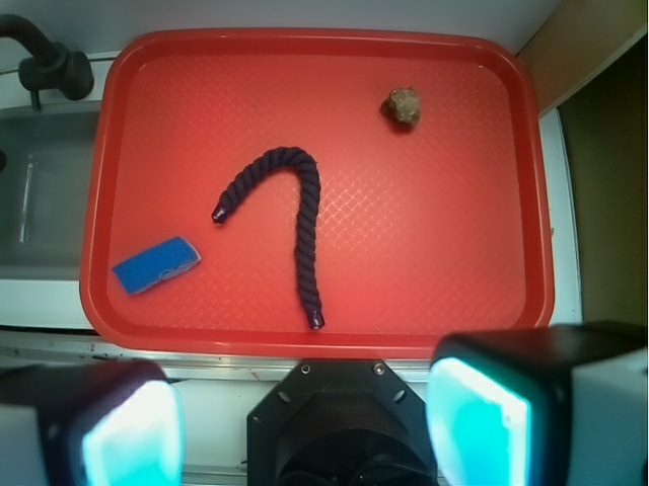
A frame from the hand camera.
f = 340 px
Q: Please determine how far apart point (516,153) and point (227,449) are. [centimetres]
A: Approx. 38.8 cm
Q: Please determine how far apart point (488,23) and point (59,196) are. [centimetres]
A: Approx. 45.8 cm
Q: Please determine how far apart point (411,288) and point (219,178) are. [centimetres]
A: Approx. 20.2 cm
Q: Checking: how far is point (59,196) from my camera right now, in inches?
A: Approx. 12.6 in
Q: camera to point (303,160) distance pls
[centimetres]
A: Approx. 30.4 cm
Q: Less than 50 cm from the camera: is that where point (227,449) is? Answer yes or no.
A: Yes
